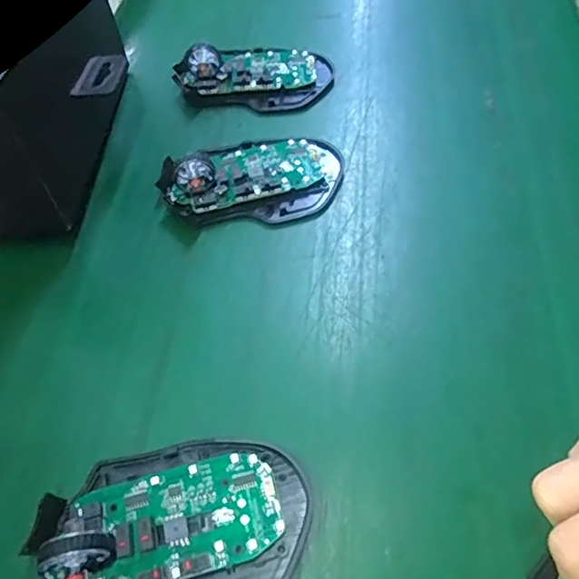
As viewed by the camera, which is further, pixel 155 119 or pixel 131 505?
pixel 155 119

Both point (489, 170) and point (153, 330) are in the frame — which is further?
point (489, 170)

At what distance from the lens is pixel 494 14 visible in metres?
0.471

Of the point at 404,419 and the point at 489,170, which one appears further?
the point at 489,170

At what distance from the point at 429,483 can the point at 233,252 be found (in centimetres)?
16.9

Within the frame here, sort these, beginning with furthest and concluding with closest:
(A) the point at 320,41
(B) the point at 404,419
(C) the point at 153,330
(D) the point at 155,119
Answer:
(A) the point at 320,41, (D) the point at 155,119, (C) the point at 153,330, (B) the point at 404,419

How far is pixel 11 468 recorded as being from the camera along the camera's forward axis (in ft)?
0.840

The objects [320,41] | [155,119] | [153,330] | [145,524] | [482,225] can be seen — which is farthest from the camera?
[320,41]

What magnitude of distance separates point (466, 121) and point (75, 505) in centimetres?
34.1

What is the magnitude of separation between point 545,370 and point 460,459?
66 mm

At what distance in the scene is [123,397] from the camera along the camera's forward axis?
276mm

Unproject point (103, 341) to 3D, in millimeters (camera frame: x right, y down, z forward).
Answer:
(-102, 29, 297)

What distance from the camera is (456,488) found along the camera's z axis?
0.809ft

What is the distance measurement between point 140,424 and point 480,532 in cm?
16.4

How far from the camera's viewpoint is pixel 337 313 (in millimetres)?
300

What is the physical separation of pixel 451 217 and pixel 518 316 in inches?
3.00

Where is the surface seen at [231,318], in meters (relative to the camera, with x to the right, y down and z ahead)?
(-0.032, 0.017, 0.303)

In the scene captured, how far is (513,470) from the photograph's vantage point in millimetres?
249

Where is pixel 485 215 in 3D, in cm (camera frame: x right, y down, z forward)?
(12.2, -4.6, 33.7)

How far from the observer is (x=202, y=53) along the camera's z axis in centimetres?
40.9

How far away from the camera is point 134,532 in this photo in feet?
0.749

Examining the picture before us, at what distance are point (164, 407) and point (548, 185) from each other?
27.6cm

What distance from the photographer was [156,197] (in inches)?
13.88
